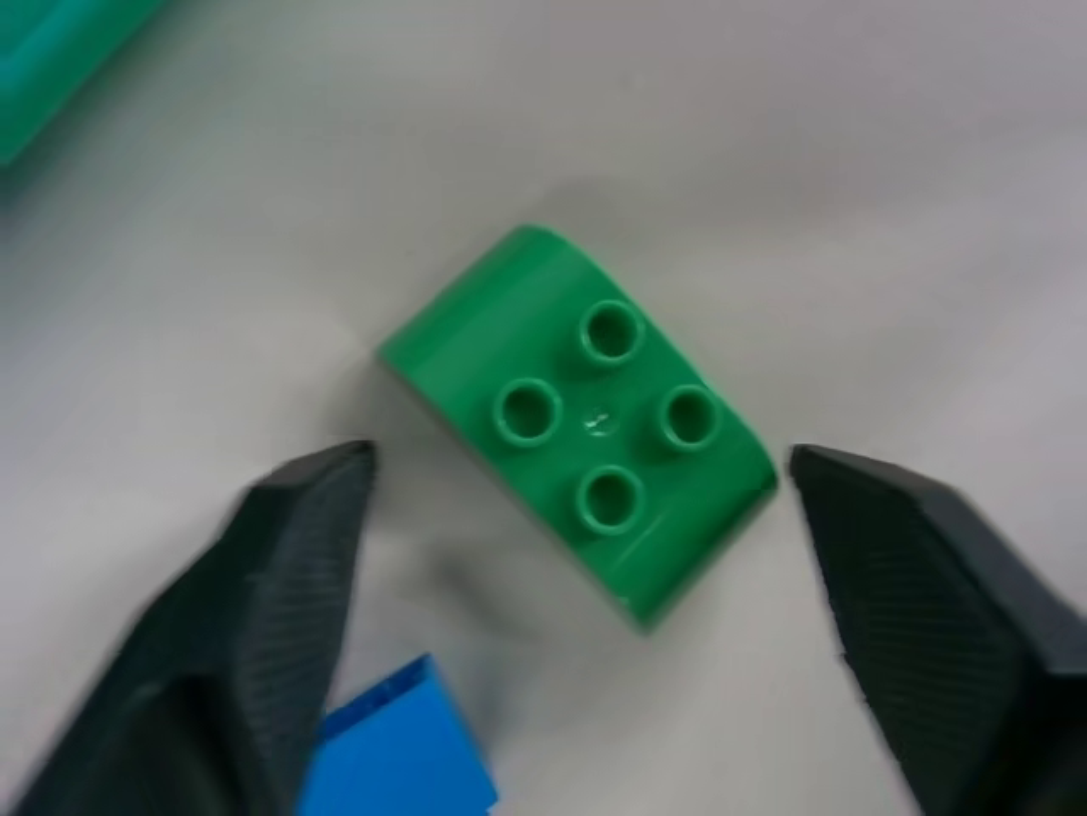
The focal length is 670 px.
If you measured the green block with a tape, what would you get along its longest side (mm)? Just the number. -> 57
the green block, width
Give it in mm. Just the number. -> 32
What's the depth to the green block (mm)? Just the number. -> 98
